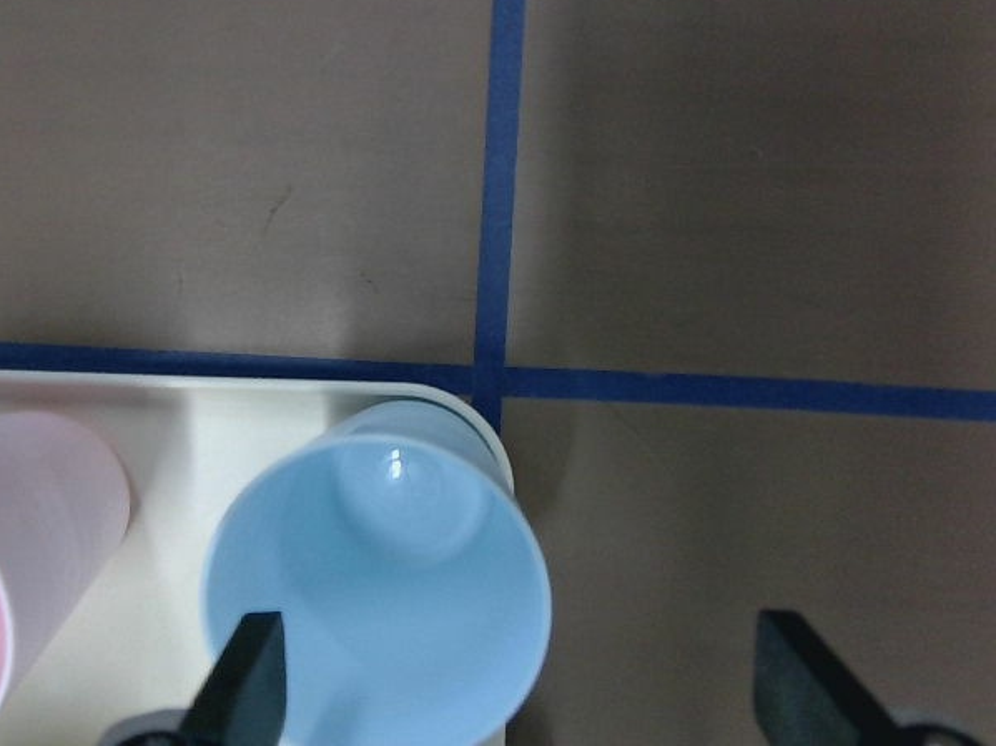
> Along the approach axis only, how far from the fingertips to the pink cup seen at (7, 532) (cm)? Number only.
1.7
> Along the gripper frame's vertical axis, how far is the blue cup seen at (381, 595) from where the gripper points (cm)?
2.5 down
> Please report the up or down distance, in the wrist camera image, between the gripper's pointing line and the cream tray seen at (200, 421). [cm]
2.4 up
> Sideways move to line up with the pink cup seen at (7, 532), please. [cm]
11.9 to the left
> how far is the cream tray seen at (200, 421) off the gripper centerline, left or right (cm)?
9.9 to the left
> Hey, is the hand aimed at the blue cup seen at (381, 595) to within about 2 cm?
no
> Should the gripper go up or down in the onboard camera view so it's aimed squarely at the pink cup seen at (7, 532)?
up
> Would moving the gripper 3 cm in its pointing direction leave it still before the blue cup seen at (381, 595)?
yes
